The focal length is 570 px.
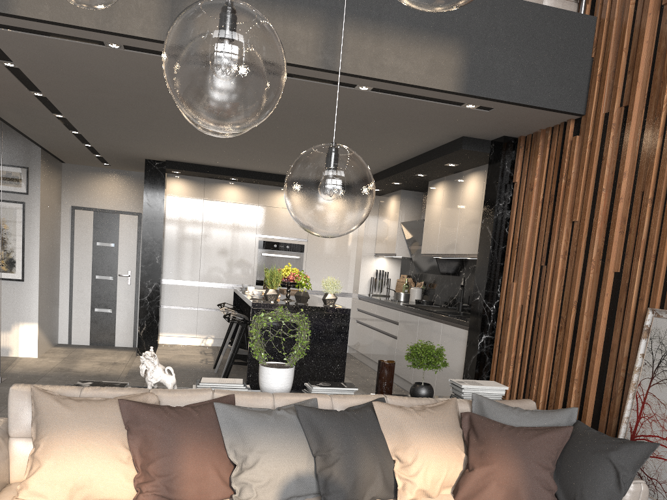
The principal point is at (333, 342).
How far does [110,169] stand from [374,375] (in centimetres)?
501

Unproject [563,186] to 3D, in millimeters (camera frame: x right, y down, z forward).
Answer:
(1575, -1069, 3900)

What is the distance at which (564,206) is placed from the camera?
386cm

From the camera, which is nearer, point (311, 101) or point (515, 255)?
point (311, 101)

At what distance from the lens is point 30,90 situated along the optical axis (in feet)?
14.3

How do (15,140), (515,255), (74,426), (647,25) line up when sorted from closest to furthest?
1. (74,426)
2. (647,25)
3. (515,255)
4. (15,140)

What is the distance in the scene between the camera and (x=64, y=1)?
293 cm

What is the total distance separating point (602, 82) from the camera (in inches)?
140

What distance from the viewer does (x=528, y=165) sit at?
14.3ft

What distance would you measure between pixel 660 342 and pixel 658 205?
2.46ft

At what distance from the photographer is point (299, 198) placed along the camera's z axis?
1.41m

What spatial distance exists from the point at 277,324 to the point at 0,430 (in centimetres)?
263

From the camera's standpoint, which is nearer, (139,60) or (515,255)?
(139,60)

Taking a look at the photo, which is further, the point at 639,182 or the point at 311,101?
the point at 311,101

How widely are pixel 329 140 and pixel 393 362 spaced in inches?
100

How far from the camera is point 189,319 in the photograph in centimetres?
795

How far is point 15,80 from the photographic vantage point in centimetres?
410

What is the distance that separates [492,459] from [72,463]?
6.61ft

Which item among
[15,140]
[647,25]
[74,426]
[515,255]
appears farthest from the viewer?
[15,140]

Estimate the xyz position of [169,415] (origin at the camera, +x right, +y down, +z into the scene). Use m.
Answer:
(-0.78, 0.34, 2.69)

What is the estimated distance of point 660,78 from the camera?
10.3 feet

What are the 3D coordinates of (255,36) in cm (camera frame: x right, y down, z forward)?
(-14, -55, 102)

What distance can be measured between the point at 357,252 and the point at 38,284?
4291 millimetres
